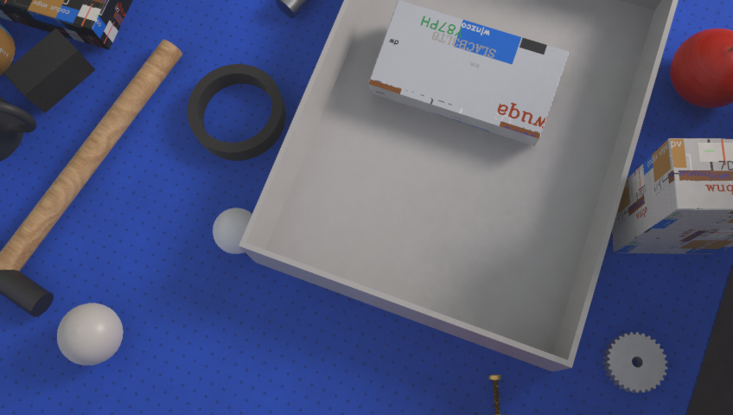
Which object has the greater depth, the box located at x=678, y=201 or pixel x=430, y=202?
[A] the box located at x=678, y=201
[B] pixel x=430, y=202
-> B
Checking: how far is the ball located at x=231, y=229 from my camera right now?
[A] 11.6 inches
[B] 17.1 inches
[C] 25.2 inches
[D] 37.2 inches
-> C
Can you measure the ball located at x=231, y=229 to pixel x=43, y=291?
[A] 4.4 inches
[B] 7.6 inches
-> B
Which has the larger distance to the camera, pixel x=729, y=298 or pixel x=472, y=375?
[A] pixel x=729, y=298
[B] pixel x=472, y=375
-> A
How far would I have to move to get from the box located at x=678, y=201 to pixel x=729, y=298 in a straight line?
[A] 11.0 inches
[B] 25.8 inches
[C] 16.9 inches
[D] 39.3 inches
-> C
From the camera's point of view, is pixel x=333, y=86 more than 70 inches away?
[A] No
[B] Yes
-> A
Depth reading at pixel x=43, y=291?
[A] 25.9 inches
[B] 51.9 inches
-> A
Determine whether pixel x=216, y=361 is located at a distance greater than 18 inches from the camera.
[A] Yes
[B] No
-> A
